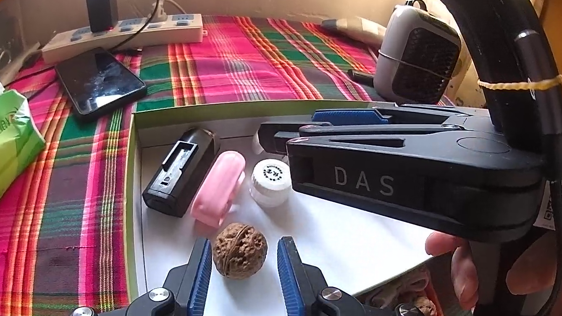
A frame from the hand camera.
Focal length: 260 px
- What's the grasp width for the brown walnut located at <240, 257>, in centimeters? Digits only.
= 3.0
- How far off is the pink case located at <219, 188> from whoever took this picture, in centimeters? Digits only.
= 14.8
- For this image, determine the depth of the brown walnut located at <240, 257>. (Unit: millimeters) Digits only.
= 125
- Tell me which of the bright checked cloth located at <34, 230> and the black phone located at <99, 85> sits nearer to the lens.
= bright checked cloth
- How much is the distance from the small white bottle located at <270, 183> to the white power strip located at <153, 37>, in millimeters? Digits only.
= 287
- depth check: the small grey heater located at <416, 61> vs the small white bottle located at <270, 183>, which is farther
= small grey heater
